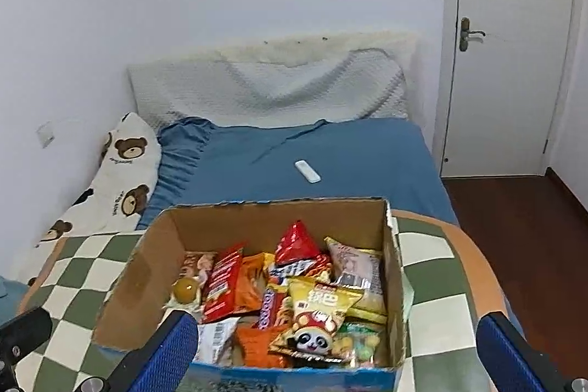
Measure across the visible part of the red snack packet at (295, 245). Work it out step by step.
Actual span ≈ 5.9 cm
Opposite edges: (275, 259), (310, 236)
Span in pixels = √((310 − 275)² + (259 − 236)²) = 42 px
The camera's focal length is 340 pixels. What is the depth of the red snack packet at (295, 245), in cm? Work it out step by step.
Depth = focal length × actual span / span in pixels = 340 × 5.9 / 42 = 47.8 cm
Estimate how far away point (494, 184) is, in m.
2.019
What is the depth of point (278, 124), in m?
1.666
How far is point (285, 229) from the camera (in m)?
0.488
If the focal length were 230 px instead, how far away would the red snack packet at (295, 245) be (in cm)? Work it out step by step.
Depth = focal length × actual span / span in pixels = 230 × 5.9 / 42 = 32.3 cm
